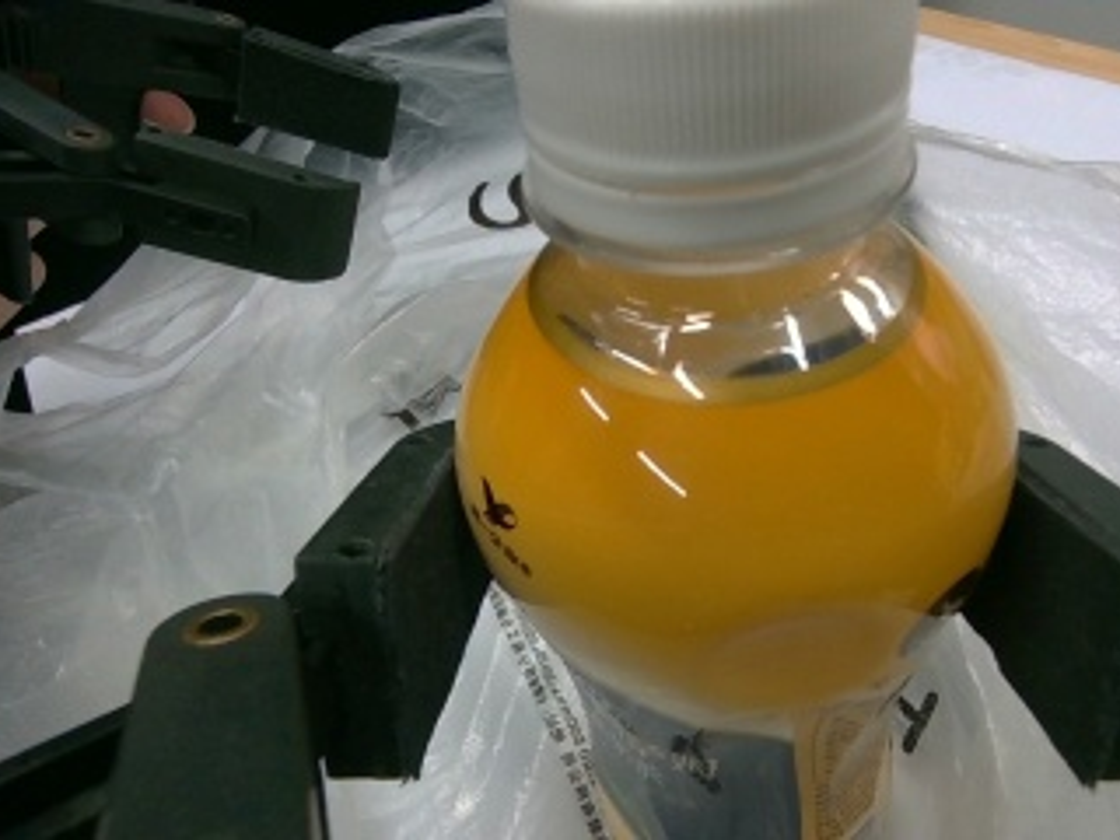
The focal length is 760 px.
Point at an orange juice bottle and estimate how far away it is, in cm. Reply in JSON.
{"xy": [740, 428], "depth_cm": 6.4}
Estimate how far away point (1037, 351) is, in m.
0.255
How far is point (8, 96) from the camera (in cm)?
13.9
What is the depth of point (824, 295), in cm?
6.7
